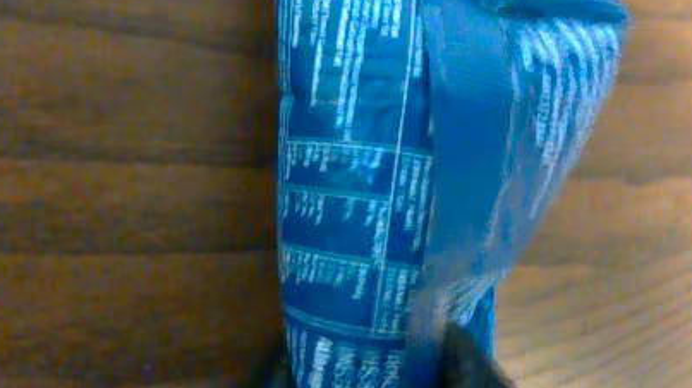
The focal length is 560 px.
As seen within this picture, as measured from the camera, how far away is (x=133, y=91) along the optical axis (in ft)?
0.27

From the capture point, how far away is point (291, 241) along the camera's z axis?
0.07m

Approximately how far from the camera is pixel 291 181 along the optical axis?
73 mm

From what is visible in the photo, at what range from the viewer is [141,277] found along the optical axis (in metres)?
0.09

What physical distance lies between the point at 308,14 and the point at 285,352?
48 mm

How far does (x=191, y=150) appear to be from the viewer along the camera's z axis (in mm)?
88

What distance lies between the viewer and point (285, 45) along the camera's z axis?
0.235 feet

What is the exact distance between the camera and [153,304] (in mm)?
88

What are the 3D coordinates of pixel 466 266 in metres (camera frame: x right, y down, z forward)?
(0.017, 0.010, 0.079)

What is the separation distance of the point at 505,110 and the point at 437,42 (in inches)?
0.52

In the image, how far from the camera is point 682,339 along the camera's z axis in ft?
0.53

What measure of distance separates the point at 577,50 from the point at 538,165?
0.02 meters

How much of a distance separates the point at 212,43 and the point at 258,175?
23 mm

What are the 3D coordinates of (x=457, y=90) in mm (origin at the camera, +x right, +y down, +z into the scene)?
(14, -13, 69)

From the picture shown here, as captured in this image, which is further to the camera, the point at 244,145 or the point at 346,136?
the point at 244,145

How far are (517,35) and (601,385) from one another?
108 millimetres

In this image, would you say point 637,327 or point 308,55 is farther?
point 637,327

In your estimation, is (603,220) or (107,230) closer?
(107,230)

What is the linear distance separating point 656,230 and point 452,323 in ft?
0.32

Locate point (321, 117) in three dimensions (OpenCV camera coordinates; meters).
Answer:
(-0.003, -0.010, 0.069)

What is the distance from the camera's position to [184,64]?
86 millimetres

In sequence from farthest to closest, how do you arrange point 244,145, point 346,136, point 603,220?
point 603,220 > point 244,145 > point 346,136

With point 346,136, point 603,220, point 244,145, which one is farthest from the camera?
point 603,220
